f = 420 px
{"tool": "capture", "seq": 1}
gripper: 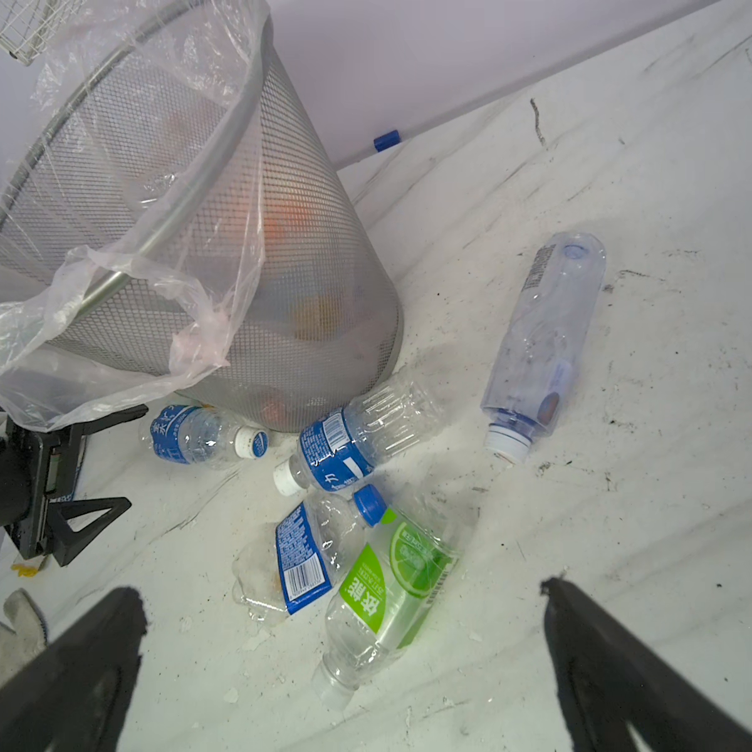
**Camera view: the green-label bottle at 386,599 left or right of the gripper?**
right

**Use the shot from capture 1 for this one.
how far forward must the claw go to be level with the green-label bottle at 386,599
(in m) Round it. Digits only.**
0.14

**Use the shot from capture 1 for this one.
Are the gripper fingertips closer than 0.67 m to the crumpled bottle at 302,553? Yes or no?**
yes

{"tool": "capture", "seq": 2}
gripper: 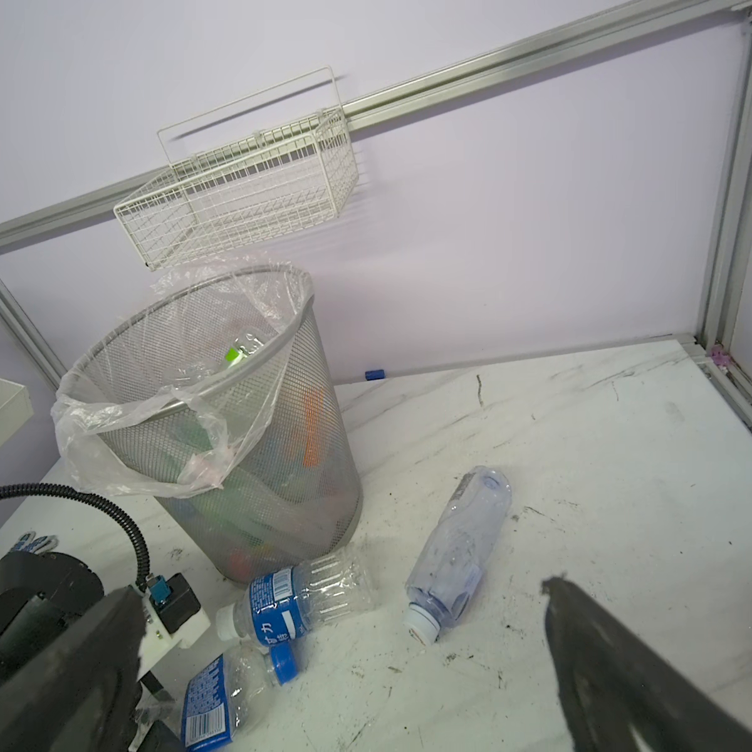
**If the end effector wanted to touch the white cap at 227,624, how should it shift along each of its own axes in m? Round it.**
left: 0.11, down: 0.33, forward: 0.21

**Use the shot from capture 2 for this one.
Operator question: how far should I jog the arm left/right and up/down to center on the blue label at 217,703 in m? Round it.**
left: 0.11, down: 0.35

